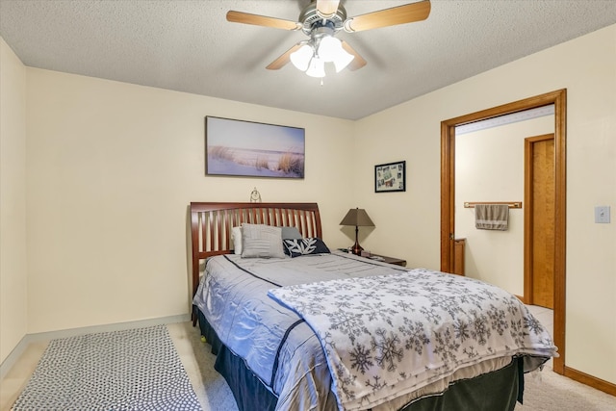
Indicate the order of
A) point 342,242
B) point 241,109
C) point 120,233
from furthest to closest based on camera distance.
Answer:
point 342,242
point 241,109
point 120,233

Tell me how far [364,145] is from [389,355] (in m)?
3.43

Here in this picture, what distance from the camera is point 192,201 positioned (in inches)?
139

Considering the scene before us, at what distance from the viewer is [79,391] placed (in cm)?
211

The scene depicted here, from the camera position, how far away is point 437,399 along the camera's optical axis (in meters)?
1.59

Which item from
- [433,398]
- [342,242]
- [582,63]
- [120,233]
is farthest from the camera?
[342,242]

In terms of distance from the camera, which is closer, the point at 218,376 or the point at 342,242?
the point at 218,376

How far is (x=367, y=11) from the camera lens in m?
2.01

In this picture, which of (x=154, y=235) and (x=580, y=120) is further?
(x=154, y=235)

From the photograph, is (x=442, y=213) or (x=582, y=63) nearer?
(x=582, y=63)

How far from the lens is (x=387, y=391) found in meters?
1.36

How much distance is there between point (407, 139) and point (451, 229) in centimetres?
118

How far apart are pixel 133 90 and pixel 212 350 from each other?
8.71 feet

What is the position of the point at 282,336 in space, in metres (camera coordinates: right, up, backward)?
(-0.12, -0.60, -1.45)

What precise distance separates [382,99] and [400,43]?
51.6 inches

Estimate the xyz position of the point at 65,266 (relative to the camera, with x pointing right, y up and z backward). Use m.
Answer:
(-2.28, -0.57, -2.99)

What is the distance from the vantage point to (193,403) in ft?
6.56

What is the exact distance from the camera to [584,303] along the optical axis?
230 cm

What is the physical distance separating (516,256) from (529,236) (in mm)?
321

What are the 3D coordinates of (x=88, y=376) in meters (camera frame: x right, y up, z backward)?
(-1.58, -1.23, -2.28)

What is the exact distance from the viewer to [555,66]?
2449 mm

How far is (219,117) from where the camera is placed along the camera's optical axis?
12.0 feet

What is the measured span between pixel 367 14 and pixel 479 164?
144 inches
